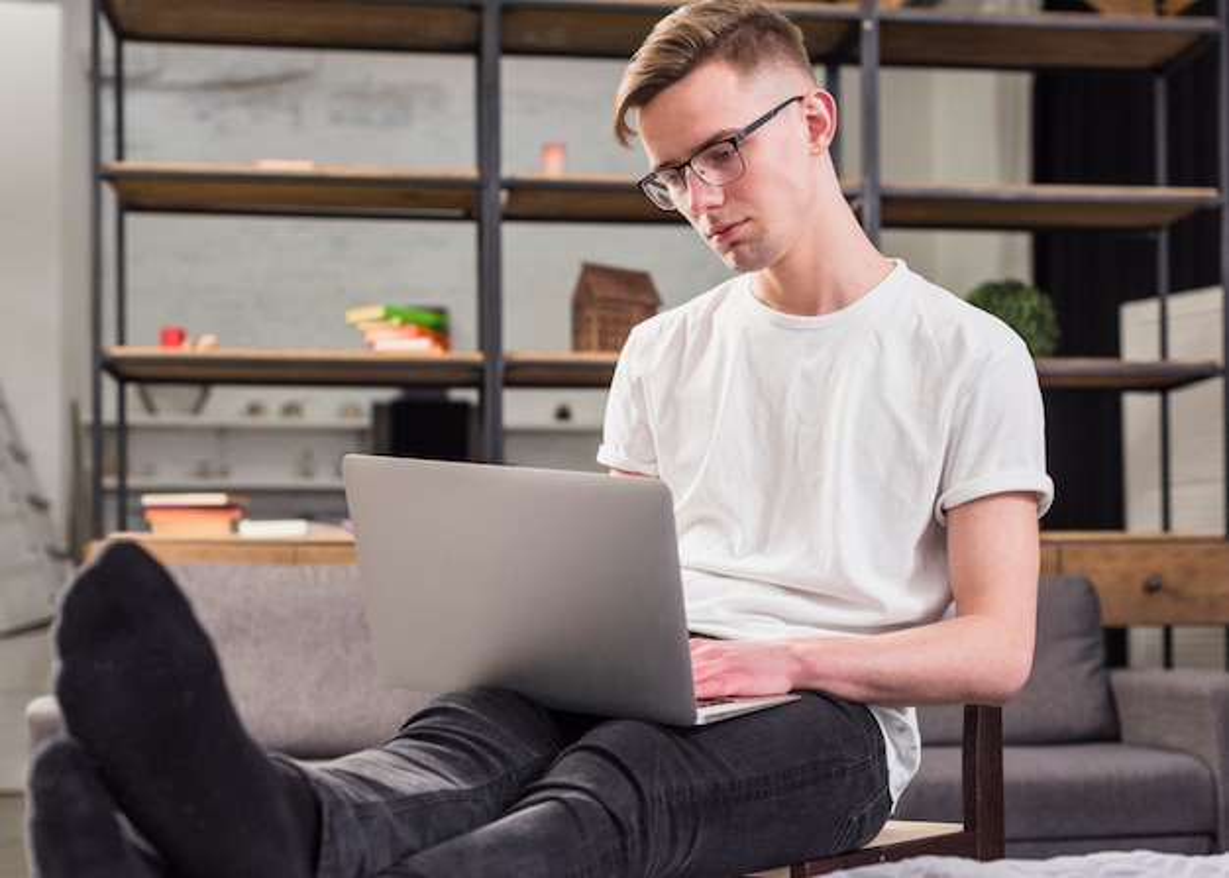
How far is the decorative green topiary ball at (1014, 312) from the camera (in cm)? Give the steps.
Edges: (976, 285), (1056, 351)
Physical size ≈ 25.7 cm
Size in the image = √((1056 - 976)² + (351 - 285)²) = 104 px
Focal length ≈ 1590 px
Distance = focal length · physical size / size in the image = 1590 · 25.7 / 104 = 392.9 cm
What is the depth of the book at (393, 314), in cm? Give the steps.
Edges: (346, 310), (448, 321)
Physical size ≈ 24.9 cm
Size in the image = √((448 - 346)² + (321 - 310)²) = 103 px
Distance = focal length · physical size / size in the image = 1590 · 24.9 / 103 = 384.4 cm
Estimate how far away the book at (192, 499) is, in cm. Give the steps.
Edges: (140, 500), (244, 499)
Physical size ≈ 23.5 cm
Size in the image = √((244 - 140)² + (500 - 499)²) = 104 px
Distance = focal length · physical size / size in the image = 1590 · 23.5 / 104 = 359.3 cm
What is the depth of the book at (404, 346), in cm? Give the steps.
Edges: (370, 344), (443, 345)
Physical size ≈ 17.4 cm
Size in the image = √((443 - 370)² + (345 - 344)²) = 73 px
Distance = focal length · physical size / size in the image = 1590 · 17.4 / 73 = 379.0 cm
